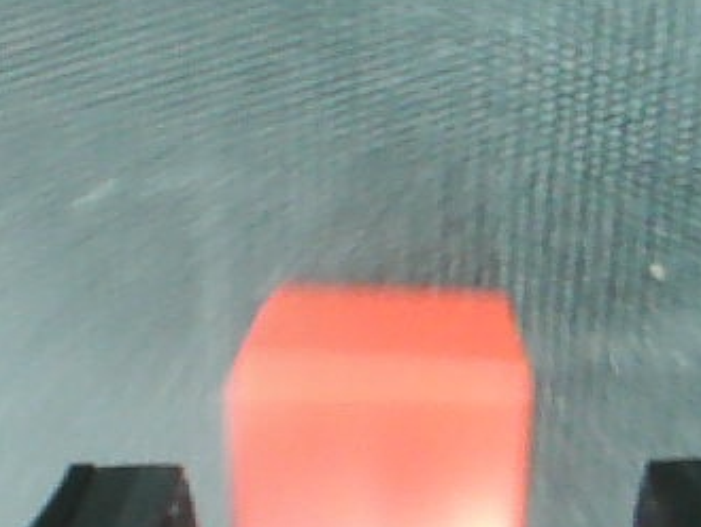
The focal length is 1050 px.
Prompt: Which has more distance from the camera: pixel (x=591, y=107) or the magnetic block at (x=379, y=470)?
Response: pixel (x=591, y=107)

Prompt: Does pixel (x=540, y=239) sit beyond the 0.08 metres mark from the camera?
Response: Yes.

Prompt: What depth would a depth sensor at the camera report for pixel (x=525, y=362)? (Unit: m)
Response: 0.144

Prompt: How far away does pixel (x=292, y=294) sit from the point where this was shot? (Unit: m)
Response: 0.157

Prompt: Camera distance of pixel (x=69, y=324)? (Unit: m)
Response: 0.164

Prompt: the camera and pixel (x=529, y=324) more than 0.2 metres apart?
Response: No.

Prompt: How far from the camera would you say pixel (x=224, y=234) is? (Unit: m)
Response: 0.158

